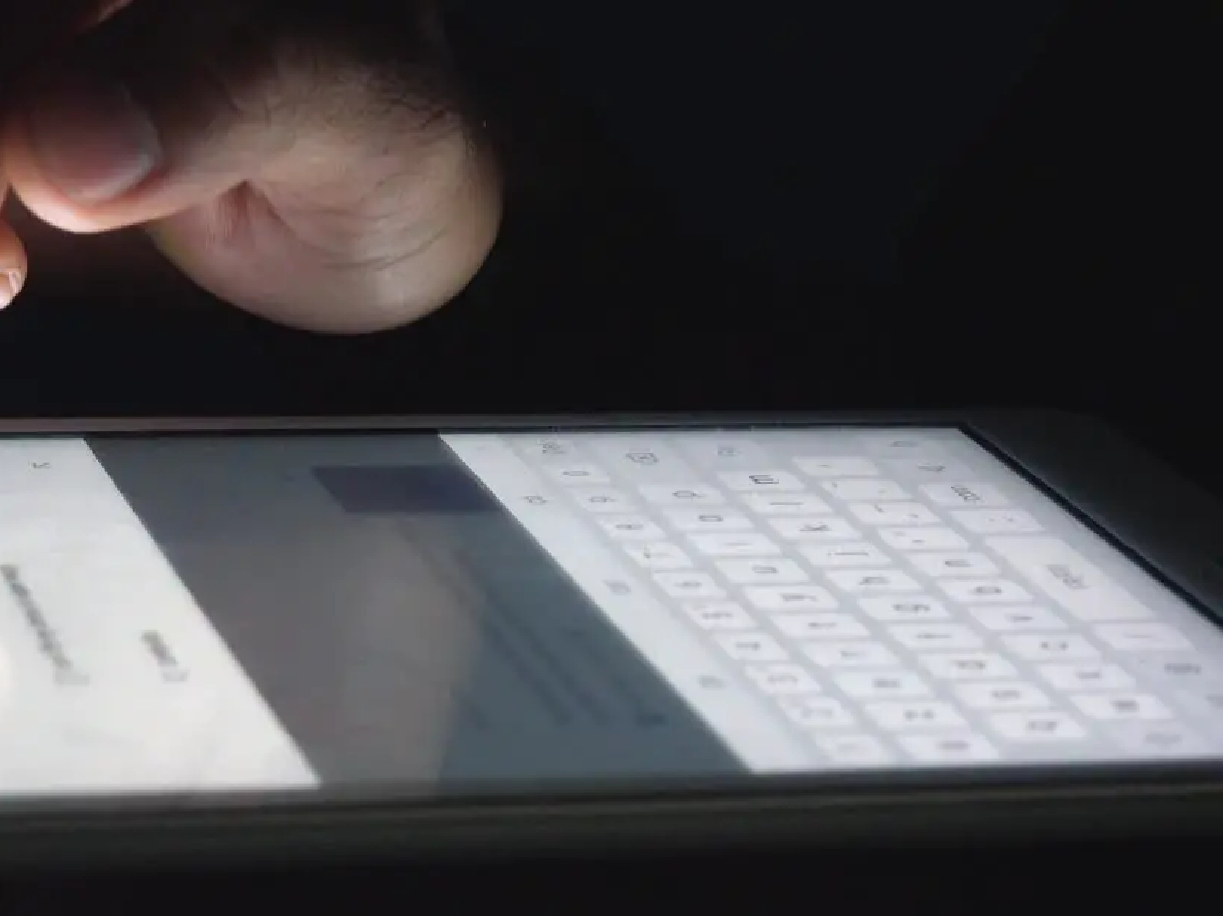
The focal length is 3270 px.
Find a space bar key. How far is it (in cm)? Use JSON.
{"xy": [1068, 579], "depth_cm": 35.7}
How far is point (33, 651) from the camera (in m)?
0.319
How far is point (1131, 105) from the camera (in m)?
0.454
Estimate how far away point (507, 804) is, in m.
0.299
